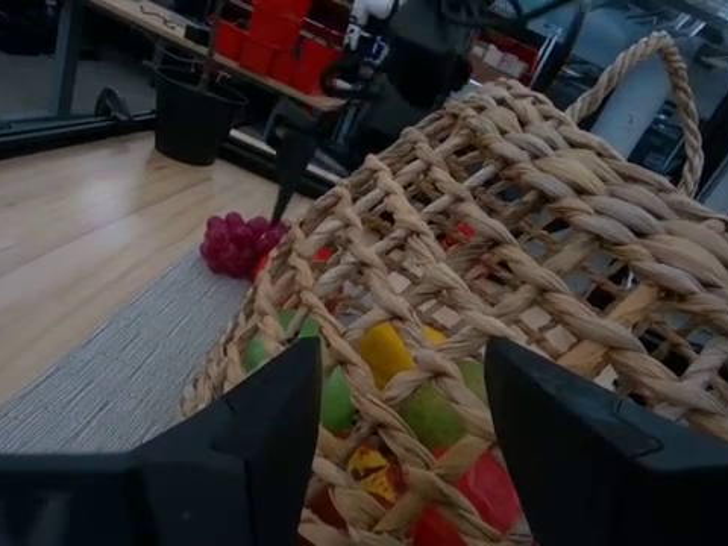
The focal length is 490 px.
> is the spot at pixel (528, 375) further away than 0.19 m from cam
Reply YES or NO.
NO.
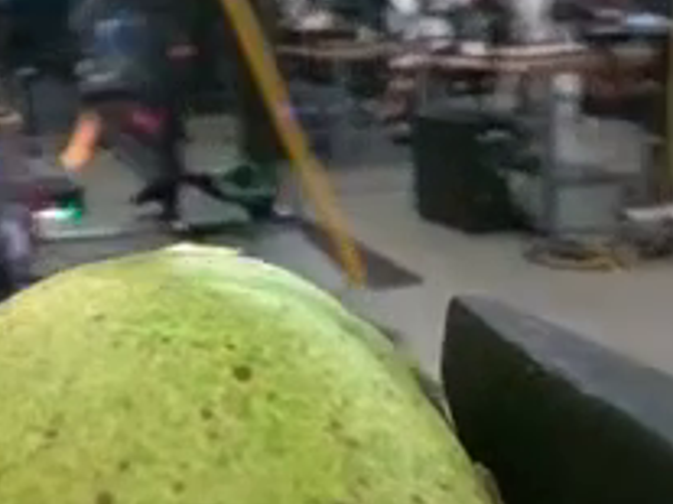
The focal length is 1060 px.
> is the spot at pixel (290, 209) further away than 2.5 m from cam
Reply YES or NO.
NO.
